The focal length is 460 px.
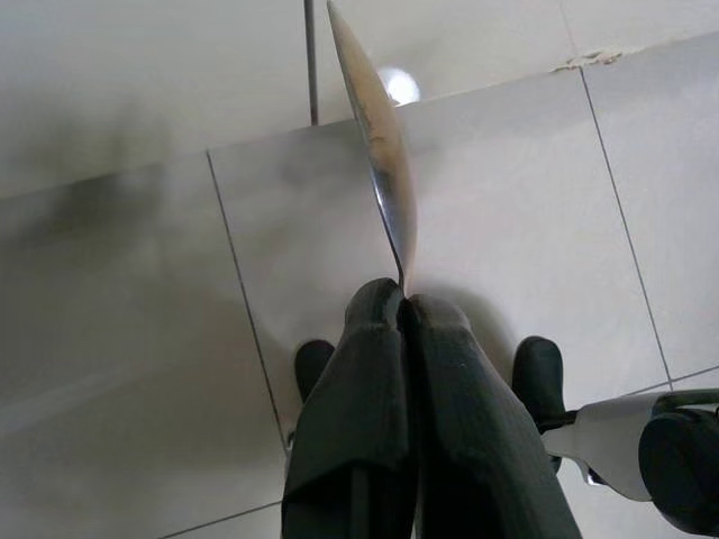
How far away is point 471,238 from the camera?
68.4 cm

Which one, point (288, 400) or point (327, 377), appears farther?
point (288, 400)

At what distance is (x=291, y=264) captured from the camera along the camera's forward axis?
0.66m

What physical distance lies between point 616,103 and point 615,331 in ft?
1.18

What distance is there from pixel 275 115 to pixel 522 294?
43.9 centimetres

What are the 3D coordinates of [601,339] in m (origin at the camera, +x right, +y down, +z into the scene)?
(0.369, 0.109, 0.697)

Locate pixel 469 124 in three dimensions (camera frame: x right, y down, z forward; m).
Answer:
(0.162, -0.219, 0.686)

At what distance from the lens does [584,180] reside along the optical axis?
0.70 metres

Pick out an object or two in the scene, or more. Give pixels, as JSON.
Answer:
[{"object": "thin shiny metal utensil", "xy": [382, 157]}]

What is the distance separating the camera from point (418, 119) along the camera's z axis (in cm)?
67.5

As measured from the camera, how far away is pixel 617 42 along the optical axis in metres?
0.58

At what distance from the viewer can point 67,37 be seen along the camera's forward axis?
0.29 m

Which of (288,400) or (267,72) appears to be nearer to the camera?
(267,72)

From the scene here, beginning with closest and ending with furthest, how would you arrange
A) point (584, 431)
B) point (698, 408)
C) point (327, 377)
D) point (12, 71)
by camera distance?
1. point (327, 377)
2. point (12, 71)
3. point (698, 408)
4. point (584, 431)

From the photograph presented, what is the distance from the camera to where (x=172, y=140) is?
1.671 feet

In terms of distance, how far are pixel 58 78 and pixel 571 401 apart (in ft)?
2.41

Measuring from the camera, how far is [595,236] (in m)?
0.70

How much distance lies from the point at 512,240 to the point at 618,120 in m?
0.26
